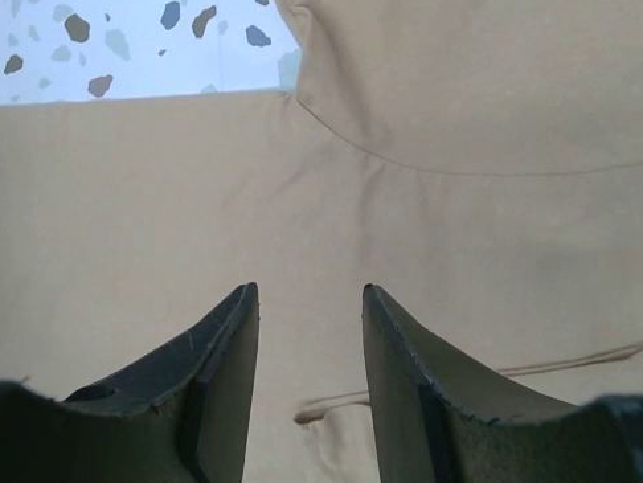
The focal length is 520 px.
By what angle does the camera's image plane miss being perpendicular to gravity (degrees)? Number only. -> 25
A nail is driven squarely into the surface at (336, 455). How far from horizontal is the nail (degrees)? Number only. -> 80
